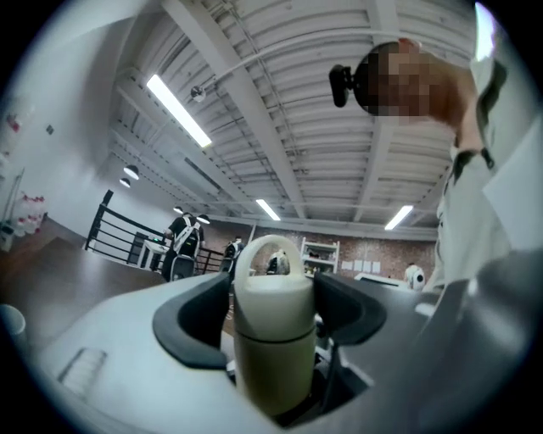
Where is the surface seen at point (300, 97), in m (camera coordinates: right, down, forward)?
(0.348, -1.412, 1.240)

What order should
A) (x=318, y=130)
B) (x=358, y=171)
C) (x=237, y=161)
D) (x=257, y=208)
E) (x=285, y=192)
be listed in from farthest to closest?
1. (x=257, y=208)
2. (x=285, y=192)
3. (x=237, y=161)
4. (x=358, y=171)
5. (x=318, y=130)

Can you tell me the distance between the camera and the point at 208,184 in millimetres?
3346

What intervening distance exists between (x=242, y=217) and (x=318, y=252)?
3.105 m

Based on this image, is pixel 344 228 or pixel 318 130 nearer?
pixel 318 130

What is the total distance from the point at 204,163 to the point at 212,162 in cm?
21.4

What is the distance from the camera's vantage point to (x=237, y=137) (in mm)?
2035

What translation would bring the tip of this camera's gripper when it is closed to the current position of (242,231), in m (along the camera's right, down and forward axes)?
(-1.164, 0.691, 4.672)

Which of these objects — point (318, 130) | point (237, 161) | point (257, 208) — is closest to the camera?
point (318, 130)

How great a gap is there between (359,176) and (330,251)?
212.2cm

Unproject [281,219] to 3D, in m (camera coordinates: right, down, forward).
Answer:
(0.277, 0.210, 3.997)

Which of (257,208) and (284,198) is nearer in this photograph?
(284,198)

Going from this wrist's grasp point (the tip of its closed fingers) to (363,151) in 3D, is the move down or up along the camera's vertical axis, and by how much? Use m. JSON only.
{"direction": "up", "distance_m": 1.014}

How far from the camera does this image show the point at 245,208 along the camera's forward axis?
4423 millimetres

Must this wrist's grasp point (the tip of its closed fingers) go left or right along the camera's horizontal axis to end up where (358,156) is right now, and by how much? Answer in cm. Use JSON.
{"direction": "right", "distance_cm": 139.4}

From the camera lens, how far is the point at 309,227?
4053mm

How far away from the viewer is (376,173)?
1.621 metres

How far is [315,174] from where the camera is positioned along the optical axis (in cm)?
244.2

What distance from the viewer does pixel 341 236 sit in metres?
3.578

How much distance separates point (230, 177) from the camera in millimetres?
3302

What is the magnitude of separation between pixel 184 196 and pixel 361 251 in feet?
21.840

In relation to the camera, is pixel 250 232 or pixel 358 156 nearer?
pixel 358 156

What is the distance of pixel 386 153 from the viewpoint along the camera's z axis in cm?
127.5

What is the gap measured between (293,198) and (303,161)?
92.6 cm

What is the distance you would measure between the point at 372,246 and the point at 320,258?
64.65 inches

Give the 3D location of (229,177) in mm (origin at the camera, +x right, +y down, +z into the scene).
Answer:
(-1166, -951, 3313)

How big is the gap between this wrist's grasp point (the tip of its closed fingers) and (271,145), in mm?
1963
